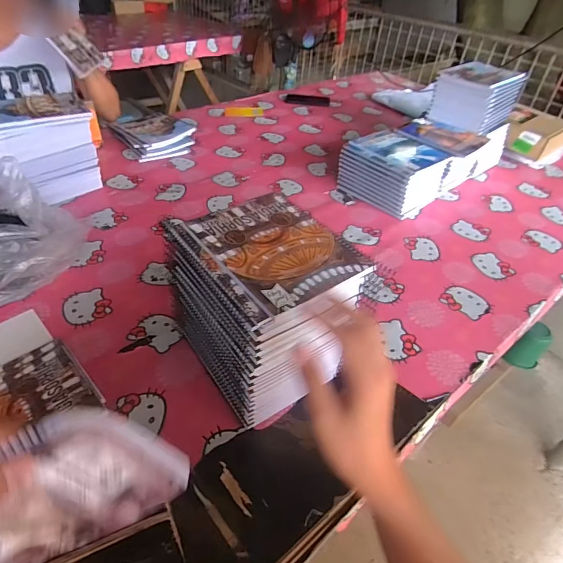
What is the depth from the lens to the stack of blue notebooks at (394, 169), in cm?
96.5
